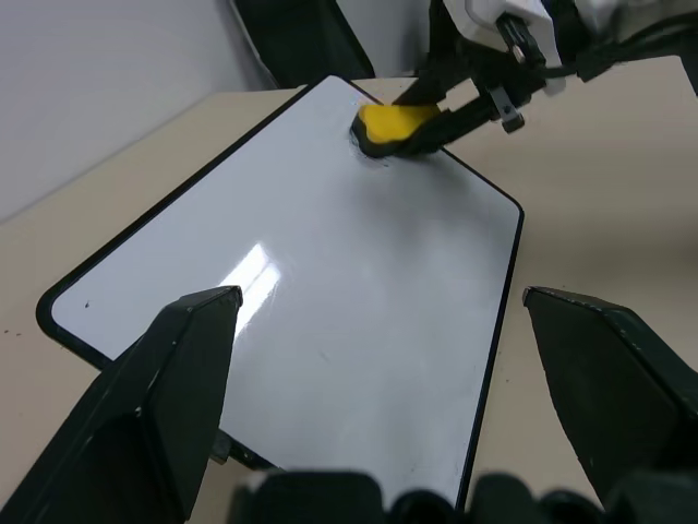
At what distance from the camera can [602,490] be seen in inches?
2.92

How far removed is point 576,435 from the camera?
3.19 inches

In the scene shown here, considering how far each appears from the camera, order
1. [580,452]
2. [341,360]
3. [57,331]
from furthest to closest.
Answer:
[341,360], [57,331], [580,452]

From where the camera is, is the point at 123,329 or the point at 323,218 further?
the point at 323,218

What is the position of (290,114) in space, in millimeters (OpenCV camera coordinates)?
(-38, -97, 274)

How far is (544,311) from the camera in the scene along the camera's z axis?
3.80 inches

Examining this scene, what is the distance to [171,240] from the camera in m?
0.189

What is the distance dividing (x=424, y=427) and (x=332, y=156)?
0.169 meters

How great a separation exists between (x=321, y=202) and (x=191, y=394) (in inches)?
7.39

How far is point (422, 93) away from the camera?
0.299 m

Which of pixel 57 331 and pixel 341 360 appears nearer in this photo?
pixel 57 331

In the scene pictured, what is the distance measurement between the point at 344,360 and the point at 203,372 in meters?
0.134

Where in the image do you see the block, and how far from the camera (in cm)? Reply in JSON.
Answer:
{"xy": [394, 120], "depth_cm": 29.6}

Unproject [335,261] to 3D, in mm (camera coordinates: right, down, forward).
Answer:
(-8, -2, 233)

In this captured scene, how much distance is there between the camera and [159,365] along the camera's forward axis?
64 millimetres

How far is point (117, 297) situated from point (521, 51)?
0.201 metres

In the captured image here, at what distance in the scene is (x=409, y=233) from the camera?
272mm

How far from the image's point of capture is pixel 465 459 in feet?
0.679
